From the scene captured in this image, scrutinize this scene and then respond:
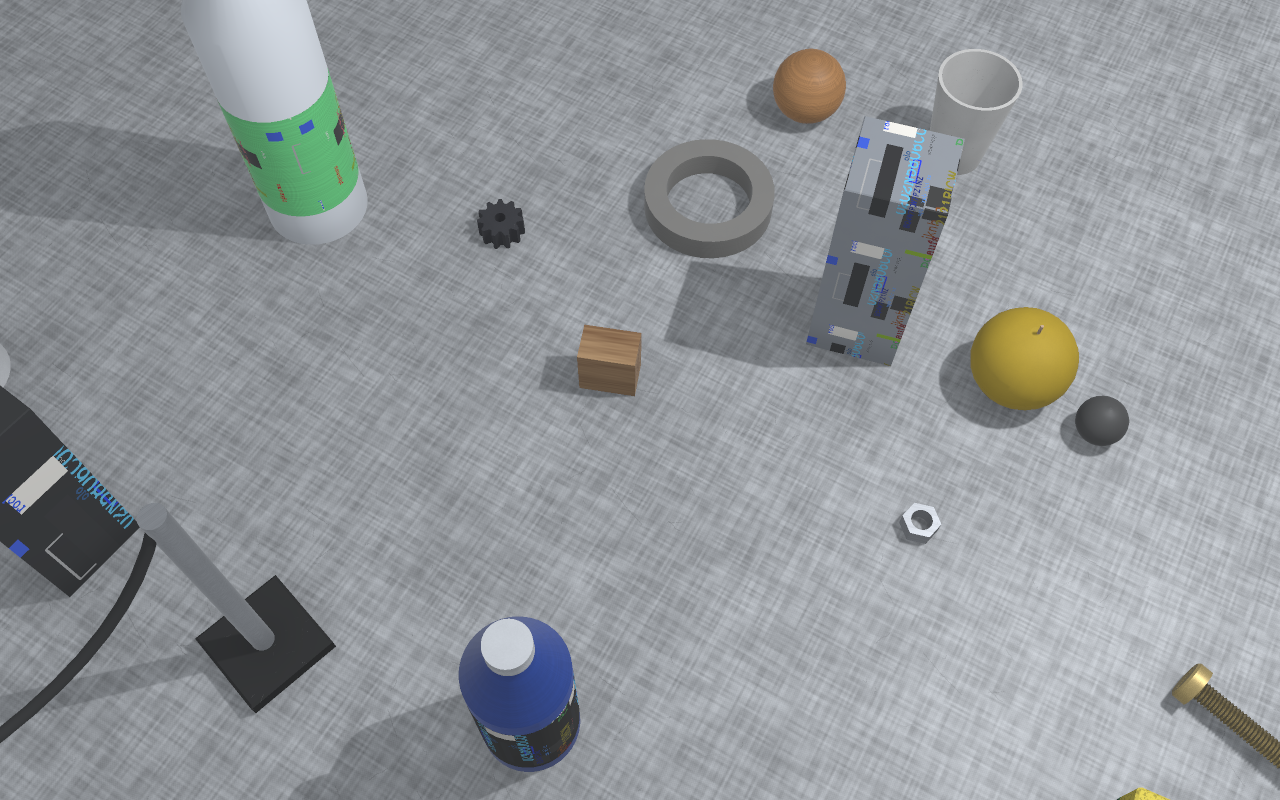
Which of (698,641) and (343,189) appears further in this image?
(343,189)

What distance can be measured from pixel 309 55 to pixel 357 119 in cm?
22.8

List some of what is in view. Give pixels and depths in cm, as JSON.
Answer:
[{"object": "box", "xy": [884, 238], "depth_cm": 83.3}, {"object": "bolt", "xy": [1225, 711], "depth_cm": 81.3}]

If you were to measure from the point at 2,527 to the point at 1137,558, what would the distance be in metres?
0.81

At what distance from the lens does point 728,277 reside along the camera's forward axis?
101.3cm

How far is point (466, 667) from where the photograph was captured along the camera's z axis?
707mm

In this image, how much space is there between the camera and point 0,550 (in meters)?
0.89

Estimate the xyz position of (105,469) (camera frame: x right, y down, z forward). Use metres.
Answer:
(-0.421, 0.055, 0.920)

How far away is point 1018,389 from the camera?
2.954 feet

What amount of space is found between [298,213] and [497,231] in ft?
0.55

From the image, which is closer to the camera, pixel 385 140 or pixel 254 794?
pixel 254 794

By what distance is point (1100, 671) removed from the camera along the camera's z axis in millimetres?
846

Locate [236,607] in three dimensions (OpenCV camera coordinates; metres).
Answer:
(-0.264, 0.136, 0.764)

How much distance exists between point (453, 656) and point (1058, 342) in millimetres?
513

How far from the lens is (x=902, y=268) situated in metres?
0.86

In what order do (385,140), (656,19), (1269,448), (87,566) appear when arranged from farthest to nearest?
(656,19), (385,140), (1269,448), (87,566)

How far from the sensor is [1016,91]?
3.270 ft

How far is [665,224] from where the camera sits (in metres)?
1.01
